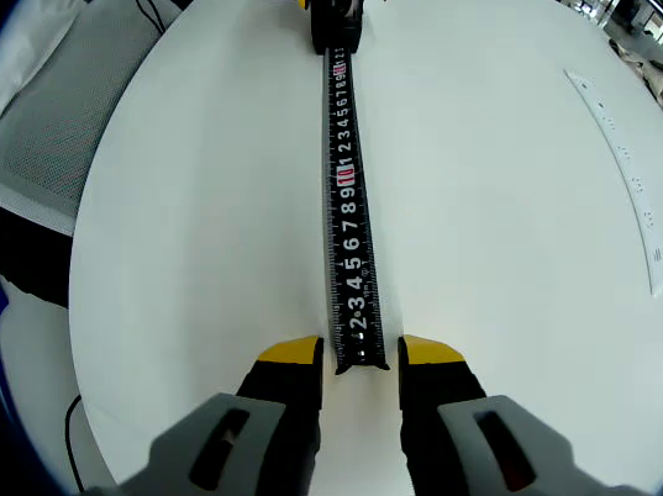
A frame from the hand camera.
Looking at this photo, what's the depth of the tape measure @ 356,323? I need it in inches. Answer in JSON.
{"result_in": 4.6}

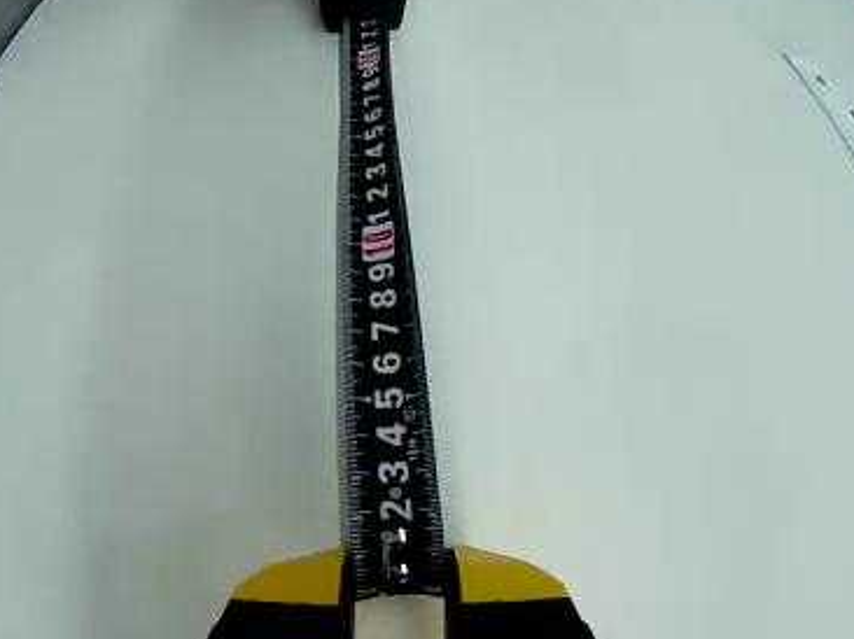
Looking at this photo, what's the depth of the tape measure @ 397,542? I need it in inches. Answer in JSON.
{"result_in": 4.5}

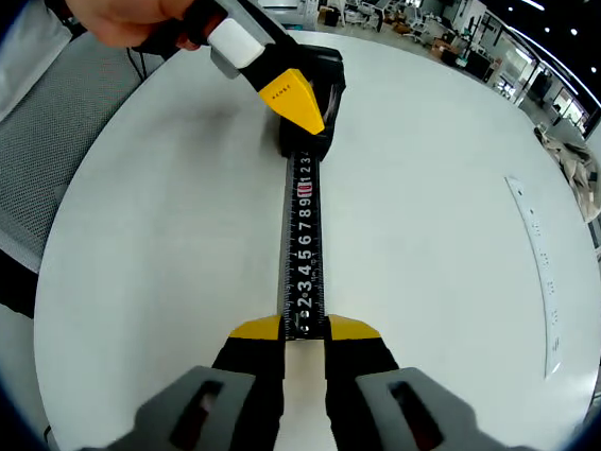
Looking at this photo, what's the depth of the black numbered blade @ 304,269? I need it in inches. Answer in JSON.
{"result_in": 5.0}

